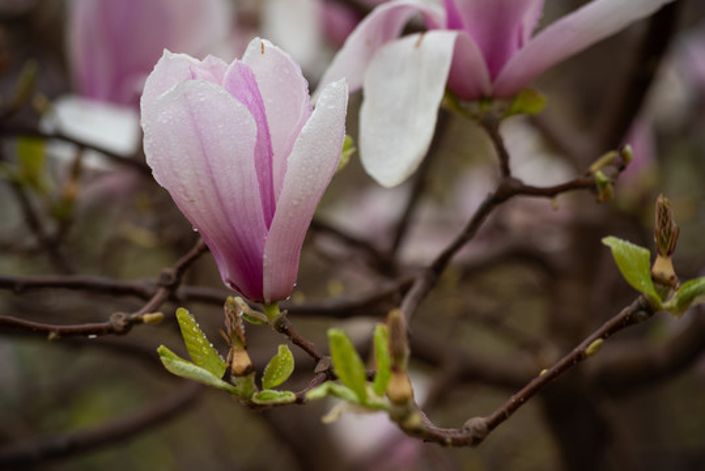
Between the magnolia petal near (304, 189) and the point at (195, 124), how far is it in inches? Answer in JSON.
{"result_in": 1.5}
Camera-to-young leaf near (191, 370) range in inches? Answer in JSON.
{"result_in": 12.5}
If you measured straight from the brown branch near (484, 212) to the pink magnolia flower near (243, 158) with a ruler, what would you get in inches? Answer in JSON.
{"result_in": 4.8}
need distance the thin twig near (529, 390) to the young leaf near (191, 370)
Answer in inches. Answer in JSON.
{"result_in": 4.1}
What's the as-the-crow-flies distance from the dried bud husk near (665, 244) to the point at (247, 130) in inches? Answer in JSON.
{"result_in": 5.2}
If I'm looking through this camera, how far away is the point at (390, 372) in inches? Answer in JSON.
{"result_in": 11.7}
Length of the straight line joining the point at (390, 372) and the point at (377, 127) in inches? Answer in JSON.
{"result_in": 4.9}
How far is the dried bud husk near (665, 244) from me, looking through this camera in inches? Answer in JSON.
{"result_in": 12.9}
